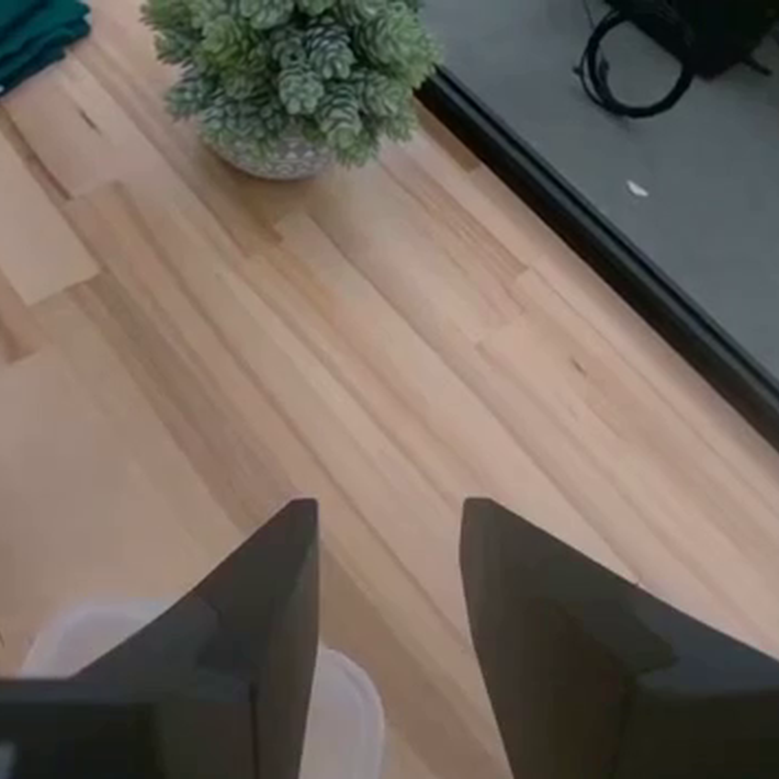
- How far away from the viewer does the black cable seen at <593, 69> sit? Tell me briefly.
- The black cable seen at <593, 69> sits 195.7 centimeters from the camera.
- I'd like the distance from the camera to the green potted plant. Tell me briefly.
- The green potted plant is at a depth of 33.7 centimeters.
